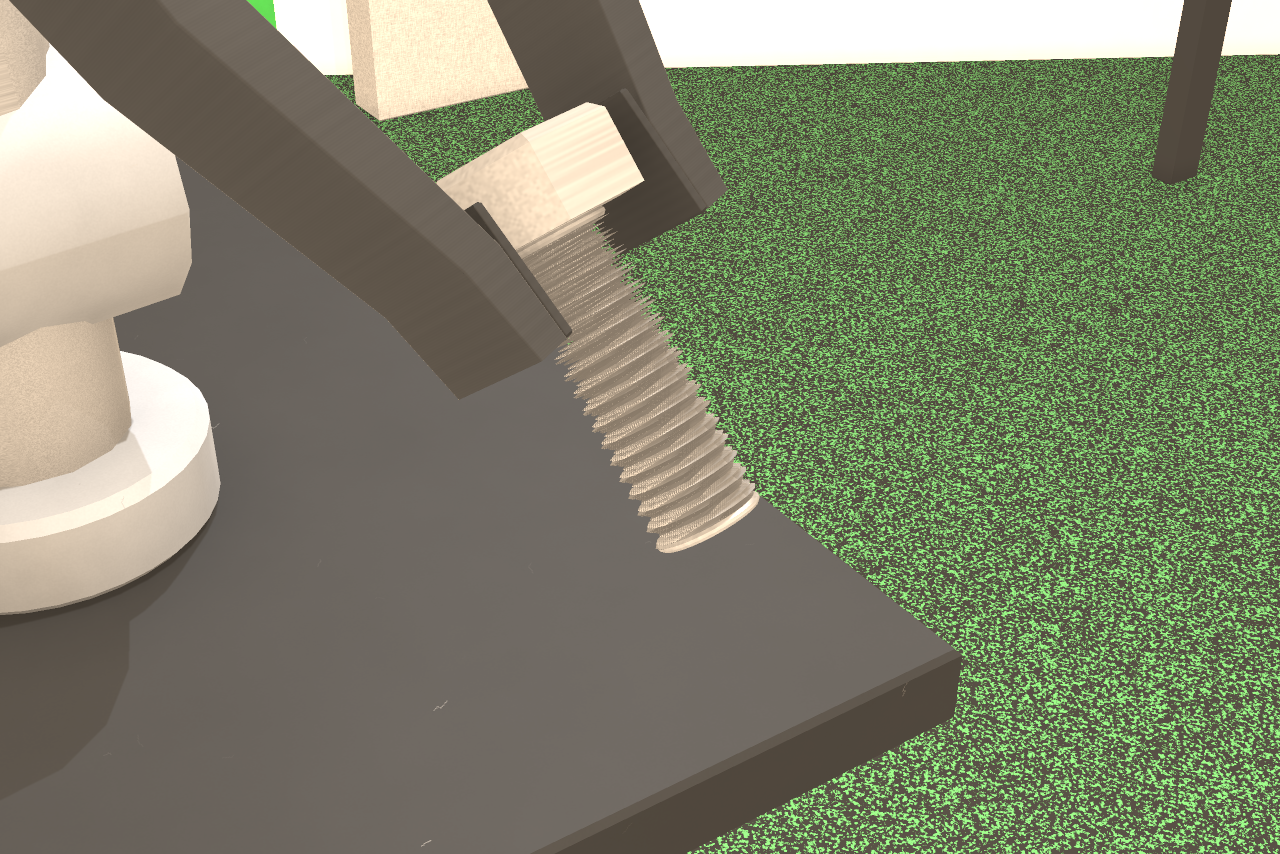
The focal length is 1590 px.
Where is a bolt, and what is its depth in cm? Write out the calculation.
Position in the image: (610, 331)
Edges: (515, 136), (738, 520)
Apparent span = √((738 − 515)² + (520 − 136)²) = 444 px
Physical span ≈ 7.1 cm
Distance from the camera = focal length × physical span ÷ apparent span = 1590 × 7.1 ÷ 444 = 25.4 cm
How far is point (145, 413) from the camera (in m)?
0.550
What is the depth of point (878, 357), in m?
2.474
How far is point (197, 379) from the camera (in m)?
0.639
